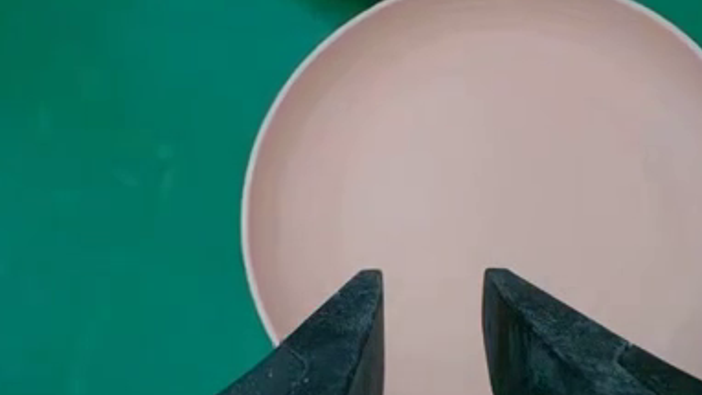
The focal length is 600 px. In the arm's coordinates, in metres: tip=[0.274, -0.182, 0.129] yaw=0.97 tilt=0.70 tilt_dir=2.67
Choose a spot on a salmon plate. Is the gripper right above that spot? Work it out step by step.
Salmon plate: pixel (513, 214)
Where the gripper would land: (444, 363)
Error right in the image ~ 0.032 m
Error up in the image ~ 0.059 m
Image right, in the arm's axes = (cos(yaw), sin(yaw)) = (cos(0.97), sin(0.97)) = (0.565, 0.825)
Image up, in the arm's axes = (-sin(yaw), cos(yaw)) = (-0.825, 0.565)
Move = error right * image right + error up * image up = 0.032 * (0.565, 0.825) + 0.059 * (-0.825, 0.565) = (-0.031, 0.060) m
Goal = tip + move = (0.274, -0.182) + (-0.031, 0.060) = (0.243, -0.122) m
Distance to move = sqrt((-0.031)**2 + 0.060**2) = 0.068 m
Lined up (within 0.02 m)? 0.068 >= 0.02, so no
